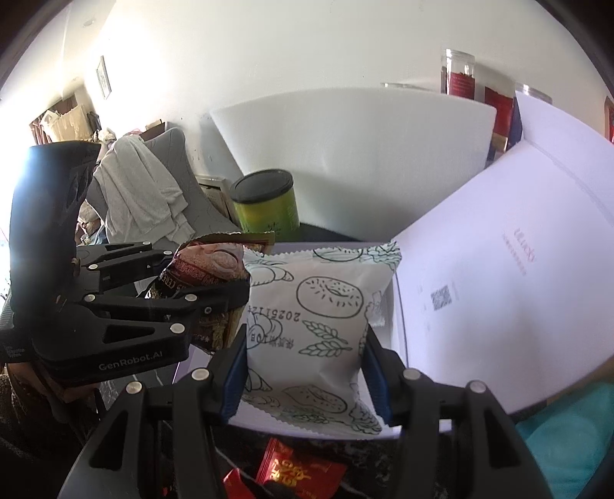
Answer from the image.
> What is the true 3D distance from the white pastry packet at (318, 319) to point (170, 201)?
855 mm.
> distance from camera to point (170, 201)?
738 mm.
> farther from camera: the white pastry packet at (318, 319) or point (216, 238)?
Point (216, 238).
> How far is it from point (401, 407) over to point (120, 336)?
118 mm.
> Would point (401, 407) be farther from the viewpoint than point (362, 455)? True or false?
False.
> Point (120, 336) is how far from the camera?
80 mm.
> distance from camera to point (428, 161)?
213 mm.
